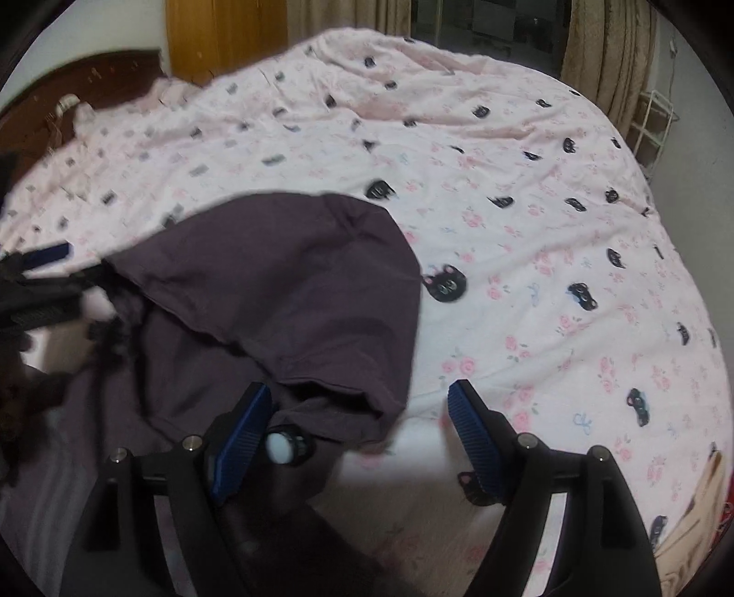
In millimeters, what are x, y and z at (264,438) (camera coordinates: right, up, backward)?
(-38, -52, -101)

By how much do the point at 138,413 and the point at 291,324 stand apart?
0.330ft

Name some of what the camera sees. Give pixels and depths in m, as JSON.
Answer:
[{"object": "dark purple garment", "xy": [275, 294], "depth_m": 0.150}, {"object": "pink cat-print bedsheet", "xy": [527, 275], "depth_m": 0.197}]

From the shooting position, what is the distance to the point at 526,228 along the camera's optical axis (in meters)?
0.235

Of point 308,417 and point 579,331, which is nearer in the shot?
point 308,417

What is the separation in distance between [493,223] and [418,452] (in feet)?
0.699

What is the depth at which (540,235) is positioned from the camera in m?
0.230

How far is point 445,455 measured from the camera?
124 millimetres

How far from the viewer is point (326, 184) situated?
0.893 feet

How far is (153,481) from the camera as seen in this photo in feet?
0.172

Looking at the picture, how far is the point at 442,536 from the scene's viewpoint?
0.098 meters

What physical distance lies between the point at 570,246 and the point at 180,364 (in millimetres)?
343

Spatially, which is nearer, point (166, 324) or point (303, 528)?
point (303, 528)

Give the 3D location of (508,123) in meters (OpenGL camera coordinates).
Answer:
(0.256, 0.318, -0.355)

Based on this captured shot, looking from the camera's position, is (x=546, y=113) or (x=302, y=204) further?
(x=546, y=113)

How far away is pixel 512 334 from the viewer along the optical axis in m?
0.165

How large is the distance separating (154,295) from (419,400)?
161 millimetres

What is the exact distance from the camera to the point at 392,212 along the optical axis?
23.9 centimetres
